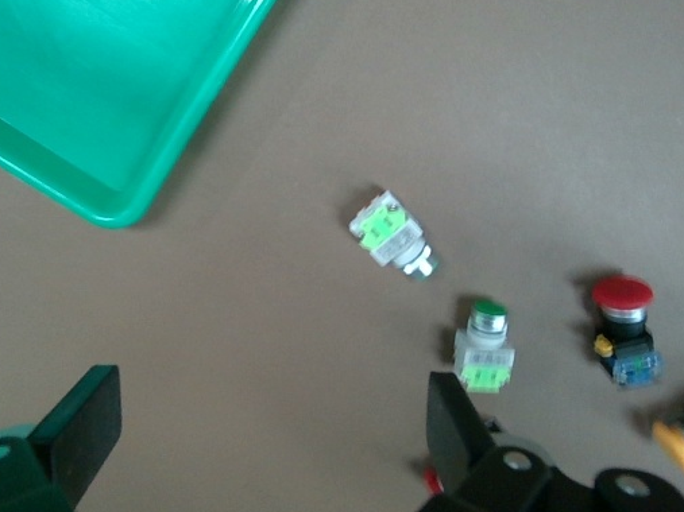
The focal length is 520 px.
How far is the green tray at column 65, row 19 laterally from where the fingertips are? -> left by 6.1 inches
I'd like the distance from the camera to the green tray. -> 13.8 inches
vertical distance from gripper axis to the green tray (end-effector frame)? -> up by 6.7 inches
